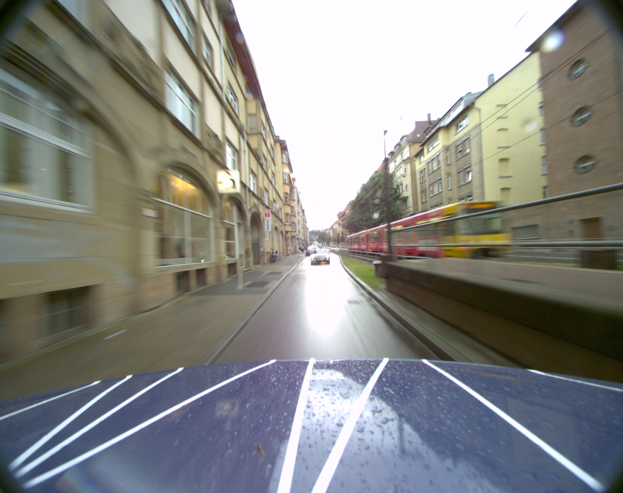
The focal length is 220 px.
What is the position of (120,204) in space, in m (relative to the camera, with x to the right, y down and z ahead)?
(-4.29, -0.99, 4.89)

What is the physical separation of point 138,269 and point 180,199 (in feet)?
16.9

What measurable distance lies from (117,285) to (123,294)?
0.86 feet

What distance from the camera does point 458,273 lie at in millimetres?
4742

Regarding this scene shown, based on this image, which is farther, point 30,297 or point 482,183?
point 482,183

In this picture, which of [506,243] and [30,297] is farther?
[506,243]

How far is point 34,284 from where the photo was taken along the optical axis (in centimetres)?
333

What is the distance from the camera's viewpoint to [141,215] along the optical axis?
5.25 m

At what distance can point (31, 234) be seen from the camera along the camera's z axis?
10.9 ft

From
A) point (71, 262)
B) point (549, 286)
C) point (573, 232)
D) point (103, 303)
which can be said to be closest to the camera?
point (549, 286)

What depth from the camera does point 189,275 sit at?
7.48 metres

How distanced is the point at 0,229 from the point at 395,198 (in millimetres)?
44450

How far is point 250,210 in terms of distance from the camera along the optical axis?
1478 centimetres

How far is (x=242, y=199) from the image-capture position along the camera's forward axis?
13323 millimetres

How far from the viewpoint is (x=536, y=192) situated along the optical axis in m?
24.1

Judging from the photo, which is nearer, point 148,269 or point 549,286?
point 549,286

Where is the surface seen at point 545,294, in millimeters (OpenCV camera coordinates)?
(2990, 580, 2811)

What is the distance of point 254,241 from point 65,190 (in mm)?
13644

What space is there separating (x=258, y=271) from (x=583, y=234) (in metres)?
22.8

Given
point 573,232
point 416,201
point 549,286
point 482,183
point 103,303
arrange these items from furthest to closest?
point 416,201
point 482,183
point 573,232
point 103,303
point 549,286

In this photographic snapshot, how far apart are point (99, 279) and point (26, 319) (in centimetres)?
119

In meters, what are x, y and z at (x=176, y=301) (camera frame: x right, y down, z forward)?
(-4.23, 1.61, 6.79)

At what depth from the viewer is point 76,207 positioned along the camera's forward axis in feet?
15.6
